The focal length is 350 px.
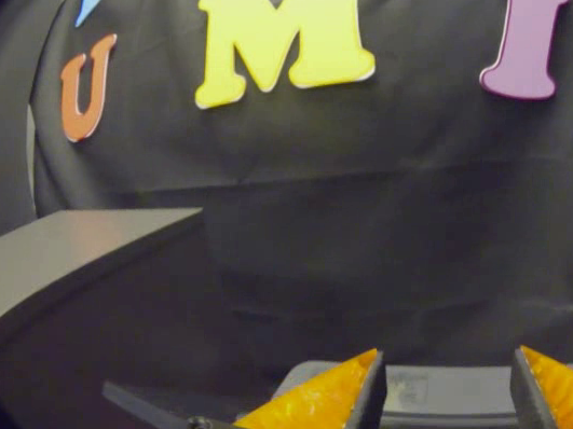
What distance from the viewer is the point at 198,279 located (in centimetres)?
35.9

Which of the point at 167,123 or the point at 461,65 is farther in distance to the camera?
the point at 167,123

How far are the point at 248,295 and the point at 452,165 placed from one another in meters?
0.553

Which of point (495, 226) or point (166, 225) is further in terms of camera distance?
point (495, 226)

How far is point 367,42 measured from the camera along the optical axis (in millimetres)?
513

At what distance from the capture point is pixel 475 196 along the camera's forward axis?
53.6cm

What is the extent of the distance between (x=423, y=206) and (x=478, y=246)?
138 millimetres

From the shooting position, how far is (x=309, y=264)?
0.704 m

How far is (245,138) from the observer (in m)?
0.660

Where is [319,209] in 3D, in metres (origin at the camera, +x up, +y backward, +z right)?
(0.010, -0.652, 0.063)

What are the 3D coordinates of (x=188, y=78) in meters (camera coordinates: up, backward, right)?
(0.314, -0.673, -0.248)

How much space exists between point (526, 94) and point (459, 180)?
0.698ft

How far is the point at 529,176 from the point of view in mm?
485

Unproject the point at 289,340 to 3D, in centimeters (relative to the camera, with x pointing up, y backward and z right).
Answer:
(-34.1, -80.6, -1.7)

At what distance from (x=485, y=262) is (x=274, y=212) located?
16.66 inches

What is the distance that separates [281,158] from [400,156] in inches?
8.71

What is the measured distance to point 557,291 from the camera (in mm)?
509

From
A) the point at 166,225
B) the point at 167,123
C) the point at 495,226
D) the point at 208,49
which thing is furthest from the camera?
the point at 167,123

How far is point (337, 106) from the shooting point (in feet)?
1.880

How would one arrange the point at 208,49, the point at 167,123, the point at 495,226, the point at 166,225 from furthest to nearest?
1. the point at 167,123
2. the point at 208,49
3. the point at 495,226
4. the point at 166,225

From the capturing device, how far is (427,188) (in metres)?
0.564

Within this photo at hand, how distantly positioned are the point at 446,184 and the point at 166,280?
1.560ft

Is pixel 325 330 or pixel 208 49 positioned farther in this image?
pixel 325 330
